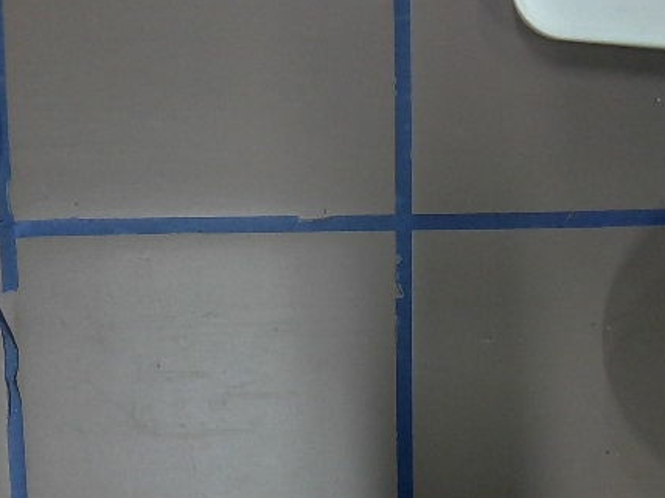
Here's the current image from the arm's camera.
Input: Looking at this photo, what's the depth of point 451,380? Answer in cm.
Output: I'd say 44.4 centimeters.
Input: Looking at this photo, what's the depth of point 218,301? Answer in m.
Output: Somewhere near 0.447 meters.
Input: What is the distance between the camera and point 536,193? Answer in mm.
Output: Roughly 440 millimeters.
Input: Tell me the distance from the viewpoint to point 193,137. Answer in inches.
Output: Close to 17.5 inches.
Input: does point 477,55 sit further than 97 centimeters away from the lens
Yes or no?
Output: No.
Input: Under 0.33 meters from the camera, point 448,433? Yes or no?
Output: No.
